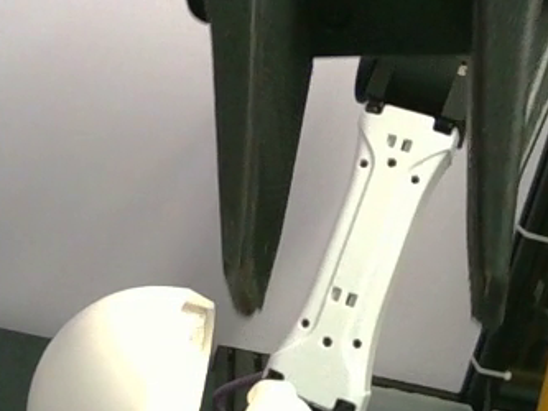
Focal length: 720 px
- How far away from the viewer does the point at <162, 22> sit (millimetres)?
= 680
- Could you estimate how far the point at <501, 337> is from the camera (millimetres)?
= 795
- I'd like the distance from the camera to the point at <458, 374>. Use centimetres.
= 82.0
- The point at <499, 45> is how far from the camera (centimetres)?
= 10.0
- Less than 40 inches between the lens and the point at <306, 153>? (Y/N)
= Y
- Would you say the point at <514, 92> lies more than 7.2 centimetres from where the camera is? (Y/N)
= Y
